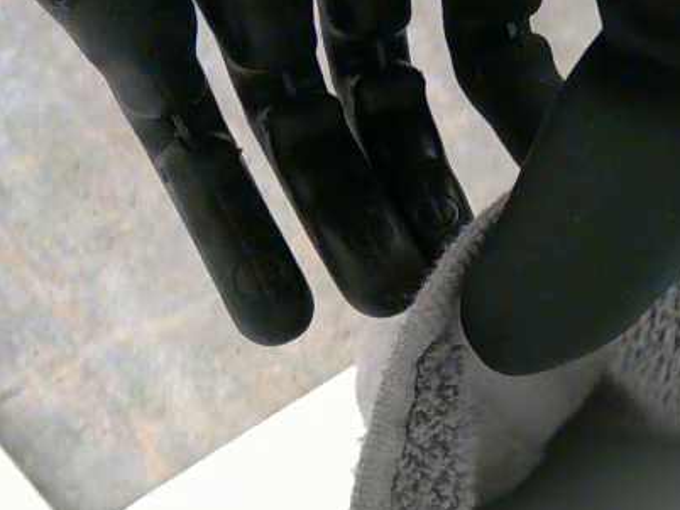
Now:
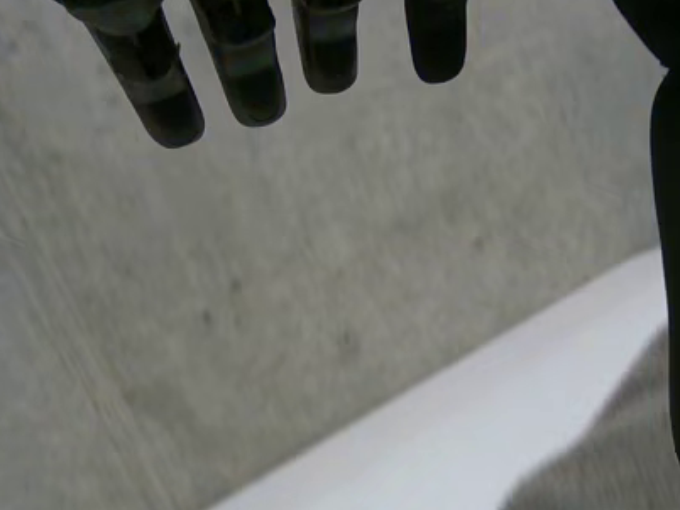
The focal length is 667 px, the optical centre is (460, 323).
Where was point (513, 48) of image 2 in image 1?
out of view
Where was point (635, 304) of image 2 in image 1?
out of view
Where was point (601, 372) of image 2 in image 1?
out of view
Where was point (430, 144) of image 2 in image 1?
out of view
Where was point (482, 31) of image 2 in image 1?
out of view
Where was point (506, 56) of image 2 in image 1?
out of view
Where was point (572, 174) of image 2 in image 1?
out of view
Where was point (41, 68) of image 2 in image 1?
out of view
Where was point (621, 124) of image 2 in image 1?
out of view
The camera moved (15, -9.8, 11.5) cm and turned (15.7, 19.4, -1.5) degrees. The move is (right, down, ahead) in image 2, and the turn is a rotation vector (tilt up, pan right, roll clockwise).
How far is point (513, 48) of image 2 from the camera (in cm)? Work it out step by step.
Match in image 1: out of view, so can't triangulate
Estimated depth ≈ 82.6 cm
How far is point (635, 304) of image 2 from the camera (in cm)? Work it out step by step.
Match in image 1: out of view, so can't triangulate
Estimated depth ≈ 61.3 cm
